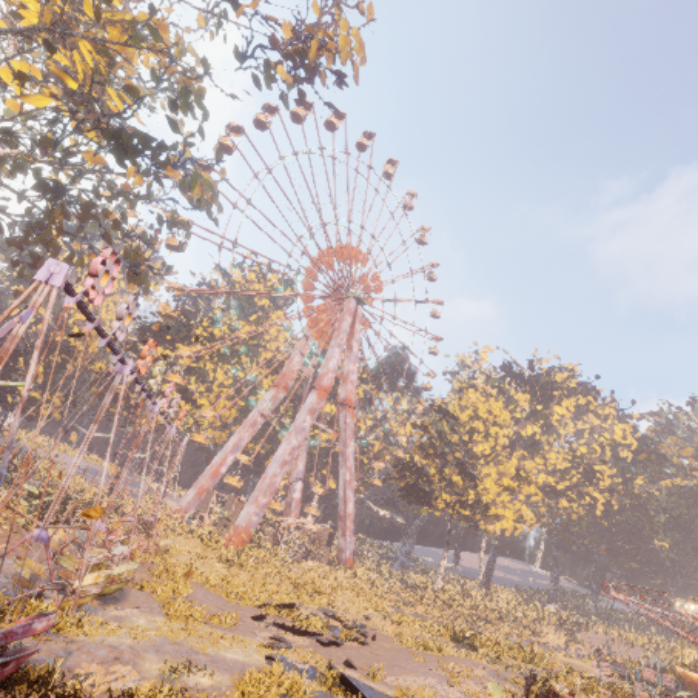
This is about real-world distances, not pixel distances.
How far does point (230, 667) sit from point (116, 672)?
265 centimetres

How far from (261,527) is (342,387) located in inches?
605

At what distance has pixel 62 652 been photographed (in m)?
11.1

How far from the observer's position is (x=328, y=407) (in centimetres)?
7958

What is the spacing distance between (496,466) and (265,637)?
3767 centimetres

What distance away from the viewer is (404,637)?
2353cm

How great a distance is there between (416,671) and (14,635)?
12831 millimetres

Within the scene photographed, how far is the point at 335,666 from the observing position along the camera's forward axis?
48.0 ft

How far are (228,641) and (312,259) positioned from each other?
4016 cm

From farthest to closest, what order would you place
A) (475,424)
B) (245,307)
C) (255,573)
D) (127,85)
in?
(245,307)
(475,424)
(255,573)
(127,85)

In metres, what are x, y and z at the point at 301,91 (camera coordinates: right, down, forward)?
(-2.20, -12.31, 22.81)

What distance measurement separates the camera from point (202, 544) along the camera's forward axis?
109ft

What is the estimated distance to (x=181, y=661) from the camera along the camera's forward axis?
39.9 feet

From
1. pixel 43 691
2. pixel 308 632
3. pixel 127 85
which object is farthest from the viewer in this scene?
pixel 308 632

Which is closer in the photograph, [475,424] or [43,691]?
[43,691]

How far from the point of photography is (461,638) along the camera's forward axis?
2543 centimetres

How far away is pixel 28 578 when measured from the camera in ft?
43.7

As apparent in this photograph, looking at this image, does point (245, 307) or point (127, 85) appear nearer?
point (127, 85)

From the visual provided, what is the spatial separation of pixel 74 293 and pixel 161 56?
16625 mm

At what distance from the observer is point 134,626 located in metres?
14.7

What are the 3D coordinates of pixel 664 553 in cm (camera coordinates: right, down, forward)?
(4431, 2832, 6845)

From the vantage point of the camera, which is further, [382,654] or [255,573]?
[255,573]

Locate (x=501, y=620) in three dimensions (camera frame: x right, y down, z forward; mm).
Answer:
(13456, 23364, 43897)
